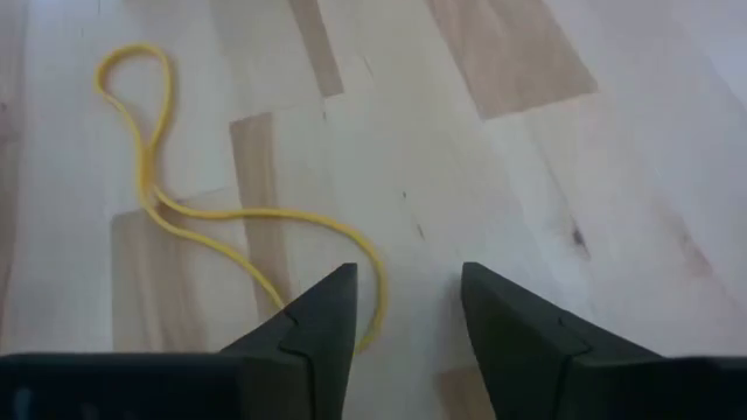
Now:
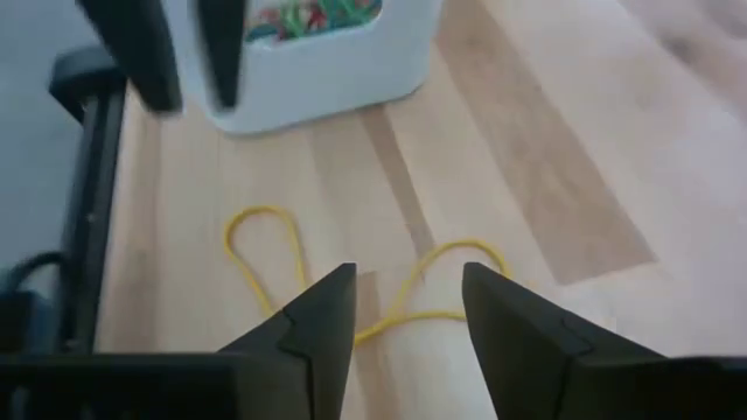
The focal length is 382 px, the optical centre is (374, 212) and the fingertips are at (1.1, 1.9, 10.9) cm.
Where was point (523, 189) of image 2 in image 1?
[453, 26]
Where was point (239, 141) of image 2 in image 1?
out of view
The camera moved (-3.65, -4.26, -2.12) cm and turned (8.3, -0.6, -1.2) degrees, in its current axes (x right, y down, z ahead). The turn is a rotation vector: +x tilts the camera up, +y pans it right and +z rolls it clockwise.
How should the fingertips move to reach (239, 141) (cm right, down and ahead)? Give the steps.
Match in image 1: out of view, so can't triangulate
Estimated depth ≈ 20.1 cm
Right of the camera = (x − centre x) × depth / focal length = (239 − 374) × 20.1 / 382 = -7.1 cm
Down from the camera = (y − centre y) × depth / focal length = (141 − 212) × 20.1 / 382 = -3.7 cm
Offset = (right, down, depth) − fingertips = (-7.1, -3.7, 20.1) − (1.1, 1.9, 10.9) = (-8.2, -5.6, 9.2) cm
Would the fingertips close on that exact spot? no
